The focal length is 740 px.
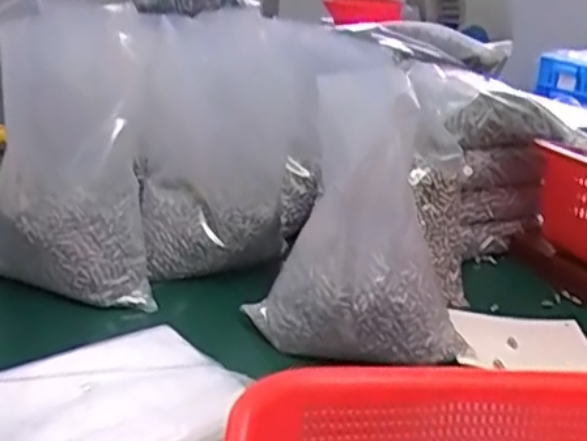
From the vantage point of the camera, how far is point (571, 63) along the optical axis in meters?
2.428

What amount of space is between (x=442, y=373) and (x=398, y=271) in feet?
0.384

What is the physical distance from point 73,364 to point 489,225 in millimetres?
416

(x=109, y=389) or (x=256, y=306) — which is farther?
(x=256, y=306)

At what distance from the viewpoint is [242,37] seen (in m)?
0.710

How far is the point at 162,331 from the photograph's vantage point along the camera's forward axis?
1.789ft

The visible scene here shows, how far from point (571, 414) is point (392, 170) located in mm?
187

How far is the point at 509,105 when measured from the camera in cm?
69.5

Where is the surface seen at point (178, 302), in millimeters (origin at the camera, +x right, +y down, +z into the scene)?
(-103, 74, 670)

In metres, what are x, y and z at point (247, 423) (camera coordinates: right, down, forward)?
(-0.022, 0.098, 0.360)

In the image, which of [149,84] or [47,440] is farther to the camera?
[149,84]

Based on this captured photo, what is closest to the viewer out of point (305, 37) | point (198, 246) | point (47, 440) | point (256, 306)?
point (47, 440)

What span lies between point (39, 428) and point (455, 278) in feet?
1.160

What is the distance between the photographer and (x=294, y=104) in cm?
73.9

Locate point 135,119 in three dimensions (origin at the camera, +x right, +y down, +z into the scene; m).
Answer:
(-0.124, -0.079, 0.585)

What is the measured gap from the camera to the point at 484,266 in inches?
28.73

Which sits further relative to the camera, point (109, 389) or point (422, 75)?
point (422, 75)

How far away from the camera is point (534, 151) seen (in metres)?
0.733

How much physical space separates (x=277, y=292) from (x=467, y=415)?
0.190m

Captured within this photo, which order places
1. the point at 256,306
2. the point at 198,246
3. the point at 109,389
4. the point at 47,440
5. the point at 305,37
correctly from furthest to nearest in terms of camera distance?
the point at 305,37
the point at 198,246
the point at 256,306
the point at 109,389
the point at 47,440

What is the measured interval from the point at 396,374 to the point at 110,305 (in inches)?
11.47

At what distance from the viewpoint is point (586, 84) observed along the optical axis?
239.3 centimetres

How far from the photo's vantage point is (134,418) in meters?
0.443
